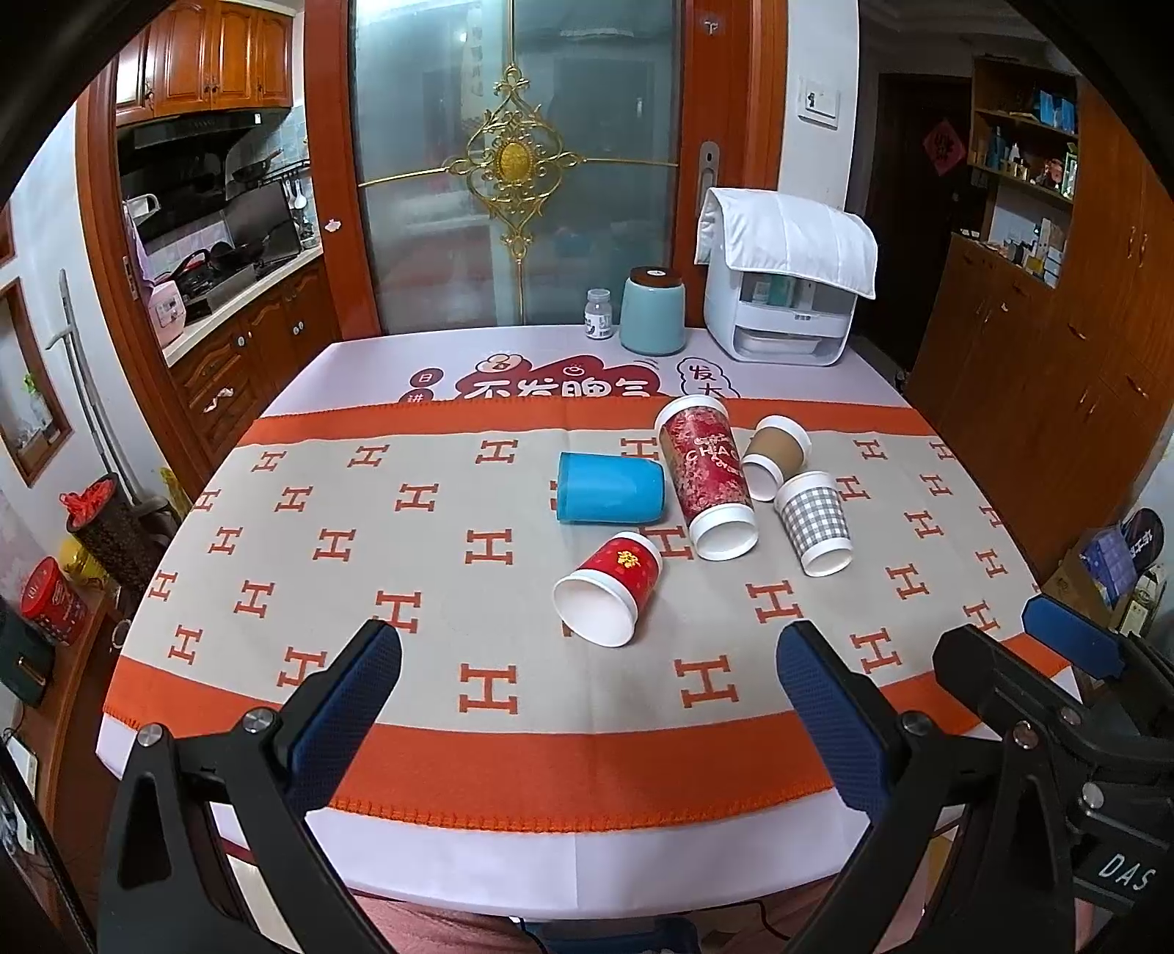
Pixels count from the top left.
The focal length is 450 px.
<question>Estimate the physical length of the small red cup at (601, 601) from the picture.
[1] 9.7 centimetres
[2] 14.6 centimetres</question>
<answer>1</answer>
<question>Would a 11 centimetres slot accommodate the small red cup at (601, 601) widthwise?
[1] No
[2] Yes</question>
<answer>2</answer>
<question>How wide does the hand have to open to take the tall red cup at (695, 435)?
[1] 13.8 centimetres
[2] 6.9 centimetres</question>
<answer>2</answer>
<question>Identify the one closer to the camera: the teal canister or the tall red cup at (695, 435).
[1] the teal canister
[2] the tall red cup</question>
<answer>2</answer>
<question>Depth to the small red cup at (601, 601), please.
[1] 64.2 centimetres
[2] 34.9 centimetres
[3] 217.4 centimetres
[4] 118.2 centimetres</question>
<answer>2</answer>
